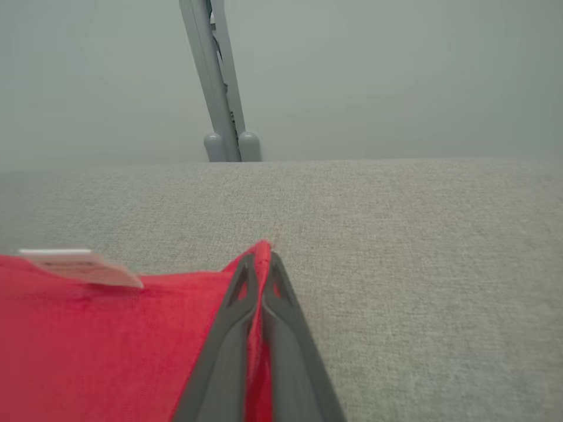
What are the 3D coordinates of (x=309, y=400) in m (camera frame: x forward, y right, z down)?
(0.053, 0.005, 0.036)

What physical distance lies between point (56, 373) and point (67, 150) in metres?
0.715

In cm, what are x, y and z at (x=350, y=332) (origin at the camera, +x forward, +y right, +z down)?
(12.8, 3.1, 5.4)

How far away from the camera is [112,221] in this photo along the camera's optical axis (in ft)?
0.647

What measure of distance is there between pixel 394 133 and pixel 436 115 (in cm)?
6.8

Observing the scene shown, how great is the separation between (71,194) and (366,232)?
0.240 meters

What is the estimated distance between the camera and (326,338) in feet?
0.413

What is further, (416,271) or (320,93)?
(320,93)

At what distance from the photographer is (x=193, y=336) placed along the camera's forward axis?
0.119m

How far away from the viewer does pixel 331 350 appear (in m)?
0.122

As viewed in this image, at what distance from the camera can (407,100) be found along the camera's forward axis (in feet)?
1.647

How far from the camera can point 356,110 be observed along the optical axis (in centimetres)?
52.2

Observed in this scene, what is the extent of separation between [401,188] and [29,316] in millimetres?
239

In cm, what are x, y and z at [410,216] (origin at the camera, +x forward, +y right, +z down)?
(18.9, 8.0, 0.4)

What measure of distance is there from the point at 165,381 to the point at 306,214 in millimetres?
127

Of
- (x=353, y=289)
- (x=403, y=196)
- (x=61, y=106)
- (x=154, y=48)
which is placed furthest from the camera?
(x=61, y=106)

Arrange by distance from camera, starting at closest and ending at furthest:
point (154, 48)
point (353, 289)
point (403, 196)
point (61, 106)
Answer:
point (353, 289), point (403, 196), point (154, 48), point (61, 106)

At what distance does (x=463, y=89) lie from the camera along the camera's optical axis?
1.575ft

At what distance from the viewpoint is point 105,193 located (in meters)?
0.231

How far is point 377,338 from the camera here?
12.6 cm

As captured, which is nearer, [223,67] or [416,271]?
[416,271]

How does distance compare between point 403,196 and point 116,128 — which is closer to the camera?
point 403,196

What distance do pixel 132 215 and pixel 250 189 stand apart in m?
0.090
